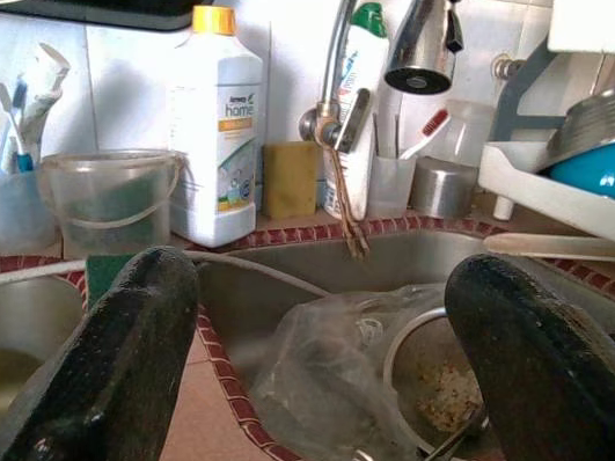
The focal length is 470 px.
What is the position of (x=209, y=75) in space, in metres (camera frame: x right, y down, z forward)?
(-0.084, -0.133, 0.401)

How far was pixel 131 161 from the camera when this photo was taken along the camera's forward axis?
15.37 inches

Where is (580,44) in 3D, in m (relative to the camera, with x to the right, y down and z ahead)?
(0.283, -0.193, 0.496)

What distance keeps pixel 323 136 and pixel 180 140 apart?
6.49 inches

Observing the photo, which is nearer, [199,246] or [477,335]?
[477,335]

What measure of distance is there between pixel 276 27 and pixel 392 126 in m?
0.20

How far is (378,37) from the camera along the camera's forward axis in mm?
499

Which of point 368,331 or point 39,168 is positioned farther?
point 368,331

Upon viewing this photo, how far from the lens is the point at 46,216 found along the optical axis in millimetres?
418

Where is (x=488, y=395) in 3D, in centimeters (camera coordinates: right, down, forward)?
(3.4, 3.1, 8.8)

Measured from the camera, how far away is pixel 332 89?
0.53 metres

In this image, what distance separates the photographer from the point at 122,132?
0.47 meters

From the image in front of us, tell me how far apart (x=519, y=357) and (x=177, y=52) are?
40.8cm

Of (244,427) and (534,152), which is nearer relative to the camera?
(244,427)

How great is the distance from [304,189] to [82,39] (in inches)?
10.76

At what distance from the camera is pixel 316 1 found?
0.52 m

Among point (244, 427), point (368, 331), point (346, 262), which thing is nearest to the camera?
point (244, 427)

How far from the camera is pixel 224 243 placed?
0.47m

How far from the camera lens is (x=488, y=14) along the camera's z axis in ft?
2.04

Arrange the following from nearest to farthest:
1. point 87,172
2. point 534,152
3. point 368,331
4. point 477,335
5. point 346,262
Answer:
point 477,335 → point 87,172 → point 368,331 → point 346,262 → point 534,152

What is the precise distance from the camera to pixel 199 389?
276 mm

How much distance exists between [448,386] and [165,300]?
18.77 inches

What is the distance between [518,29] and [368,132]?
11.85 inches
